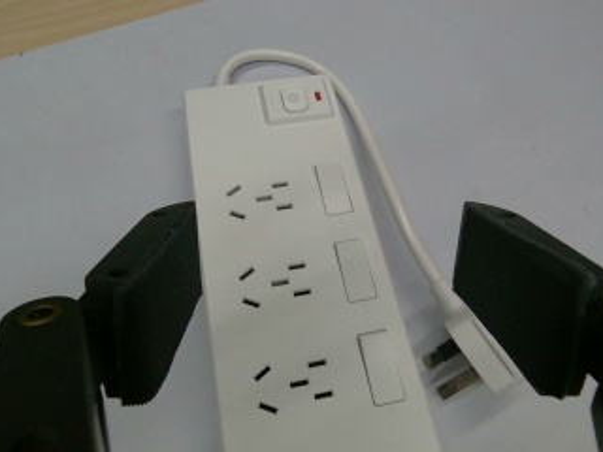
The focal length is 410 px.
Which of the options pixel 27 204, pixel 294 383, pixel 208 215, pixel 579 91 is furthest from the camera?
pixel 579 91

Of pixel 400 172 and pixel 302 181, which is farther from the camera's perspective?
pixel 400 172

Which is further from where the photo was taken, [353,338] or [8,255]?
[8,255]

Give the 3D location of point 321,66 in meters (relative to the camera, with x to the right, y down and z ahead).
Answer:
(0.013, -0.105, 0.270)

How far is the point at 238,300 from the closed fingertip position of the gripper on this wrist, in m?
0.088

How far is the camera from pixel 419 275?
0.716 feet

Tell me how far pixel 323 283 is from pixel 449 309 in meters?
0.060

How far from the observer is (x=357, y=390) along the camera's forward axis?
0.171m

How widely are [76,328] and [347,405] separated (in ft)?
0.425

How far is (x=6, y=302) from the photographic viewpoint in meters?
0.202

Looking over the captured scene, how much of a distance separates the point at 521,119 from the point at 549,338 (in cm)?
23.2

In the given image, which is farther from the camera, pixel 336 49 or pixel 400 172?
pixel 336 49

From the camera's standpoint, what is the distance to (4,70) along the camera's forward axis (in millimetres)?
260

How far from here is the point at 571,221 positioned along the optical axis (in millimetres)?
236

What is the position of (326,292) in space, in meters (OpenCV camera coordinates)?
(0.012, 0.031, 0.187)

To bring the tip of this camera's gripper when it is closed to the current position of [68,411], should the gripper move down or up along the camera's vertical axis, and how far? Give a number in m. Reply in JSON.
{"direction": "down", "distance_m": 0.022}

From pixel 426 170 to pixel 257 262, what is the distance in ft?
0.398

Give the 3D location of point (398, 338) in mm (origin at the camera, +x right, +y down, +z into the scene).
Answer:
(43, 50, 180)

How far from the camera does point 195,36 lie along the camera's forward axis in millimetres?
282

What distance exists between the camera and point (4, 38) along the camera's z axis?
293 millimetres

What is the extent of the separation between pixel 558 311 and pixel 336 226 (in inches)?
5.19

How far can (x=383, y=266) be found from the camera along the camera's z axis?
195 millimetres

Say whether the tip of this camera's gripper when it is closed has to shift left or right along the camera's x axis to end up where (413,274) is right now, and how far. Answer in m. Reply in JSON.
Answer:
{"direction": "right", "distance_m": 0.050}

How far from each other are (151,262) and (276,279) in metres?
0.113

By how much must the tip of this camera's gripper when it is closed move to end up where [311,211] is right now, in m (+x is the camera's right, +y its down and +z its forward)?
(-0.005, -0.009, 0.093)

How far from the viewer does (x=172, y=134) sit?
0.812 ft

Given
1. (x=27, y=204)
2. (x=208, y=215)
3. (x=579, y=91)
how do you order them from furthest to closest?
1. (x=579, y=91)
2. (x=27, y=204)
3. (x=208, y=215)
